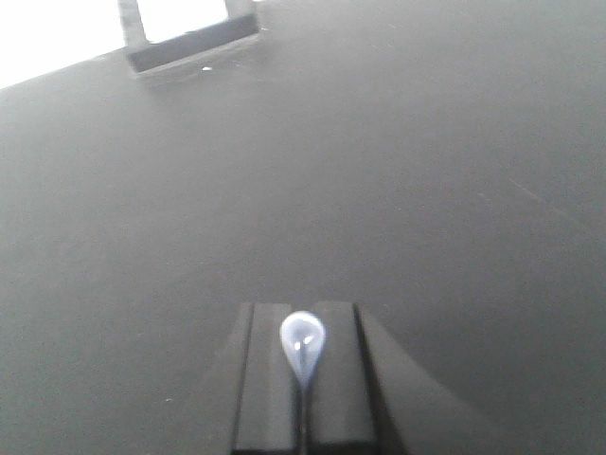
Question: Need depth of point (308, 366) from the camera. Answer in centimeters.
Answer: 9.4

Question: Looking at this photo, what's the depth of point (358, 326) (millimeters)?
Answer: 103

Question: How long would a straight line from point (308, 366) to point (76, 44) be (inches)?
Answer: 23.5

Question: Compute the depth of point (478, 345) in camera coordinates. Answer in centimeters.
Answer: 21.5

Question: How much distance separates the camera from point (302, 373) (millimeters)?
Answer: 91

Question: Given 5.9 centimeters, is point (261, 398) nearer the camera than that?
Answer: nope

